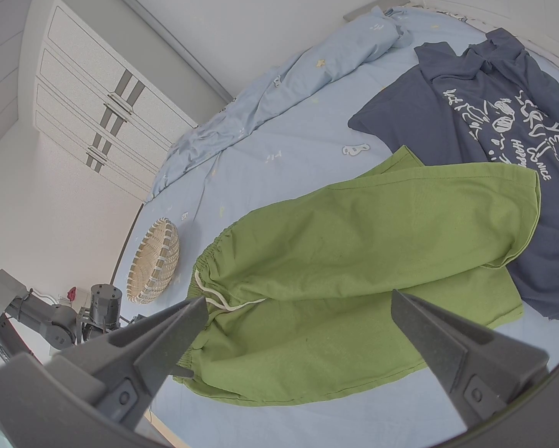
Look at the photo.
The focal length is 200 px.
Taking depth into account, pixel [375, 94] and pixel [477, 191] are 34.8 cm apart.
Pixel [269, 31] appears at a camera distance of 104.8 cm.
Pixel [238, 131] lies at roughly 69.1 cm from the camera.
The depth of pixel [477, 191] is 14.6 cm.
Pixel [380, 297] is at a depth of 20.7 cm.
Pixel [445, 94] sits 23.3 cm from the camera.
The distance of pixel [445, 94] from pixel [238, 131] is about 65.6 cm.
The distance between the lens and pixel [375, 94] is 36.8 cm.
